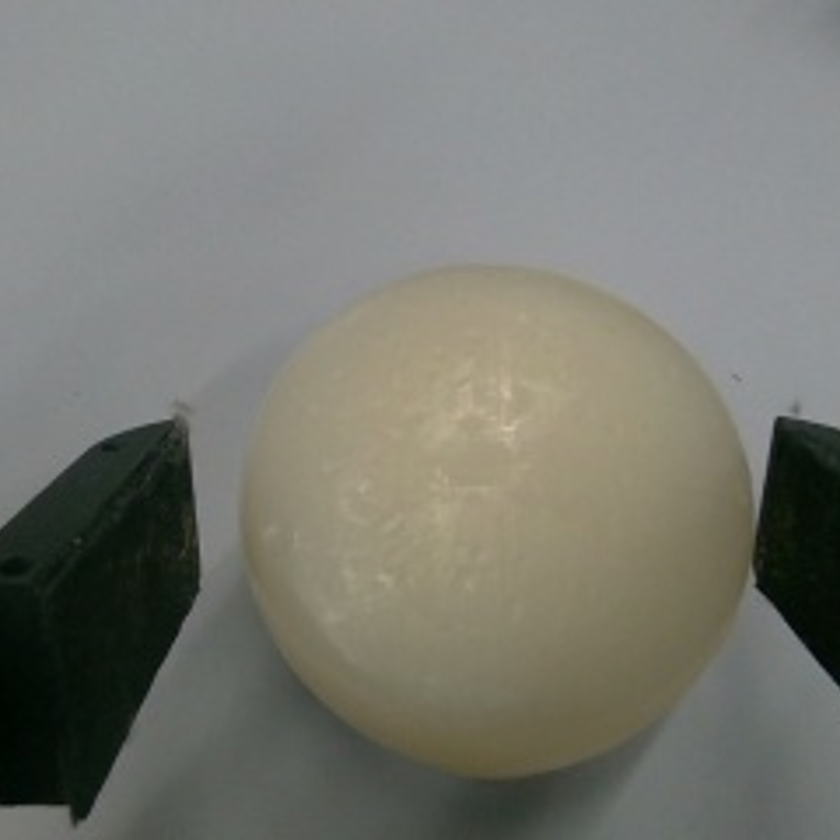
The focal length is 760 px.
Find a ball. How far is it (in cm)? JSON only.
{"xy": [498, 509], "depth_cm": 9.0}
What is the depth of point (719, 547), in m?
0.09
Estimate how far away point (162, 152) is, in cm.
15.7
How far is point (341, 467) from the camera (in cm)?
9.2
